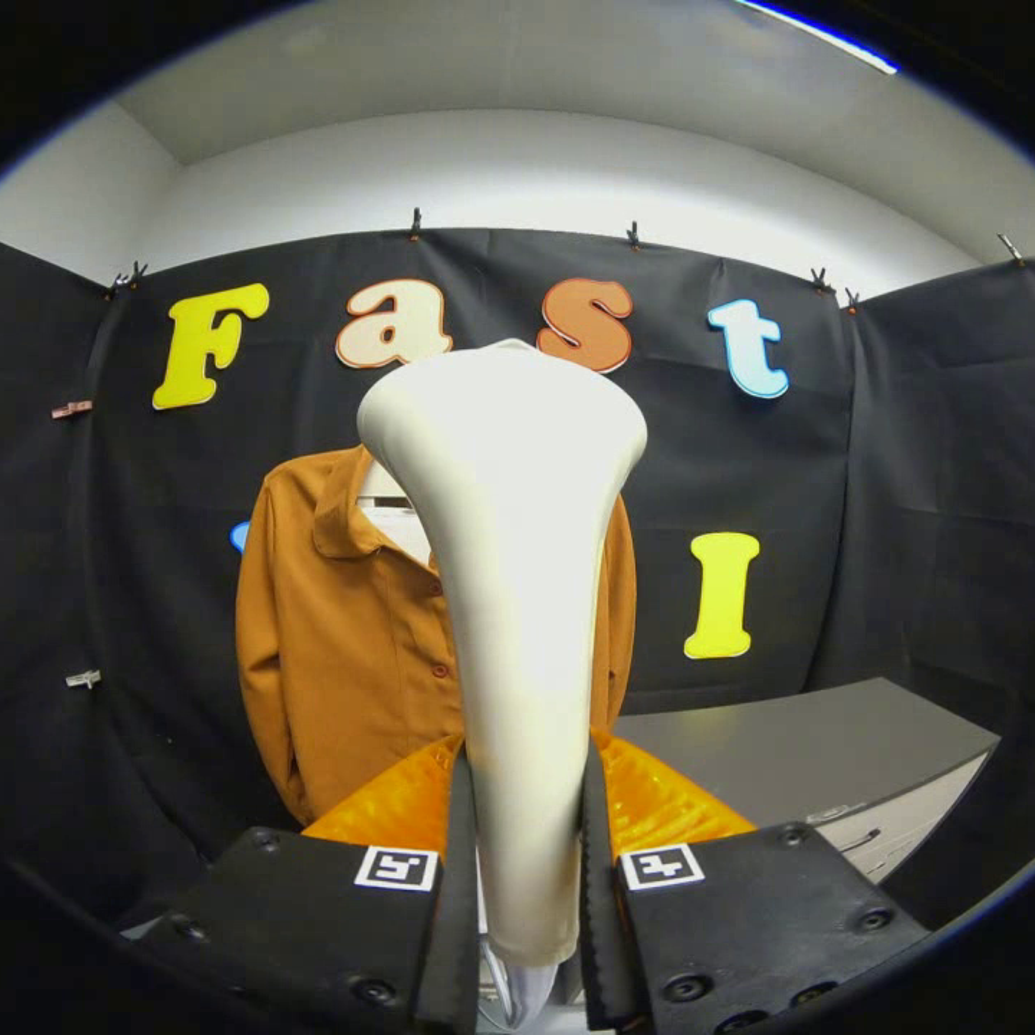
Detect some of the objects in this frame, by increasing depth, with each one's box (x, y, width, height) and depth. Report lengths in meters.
1. brown shirt: [236, 446, 399, 378]; 0.448 m
2. yellow letter: [152, 283, 117, 127]; 0.750 m
3. yellow letter: [336, 279, 117, 89]; 0.817 m
4. blue letter: [707, 299, 82, 99]; 0.876 m
5. yellow letter: [684, 532, 76, 126]; 0.936 m

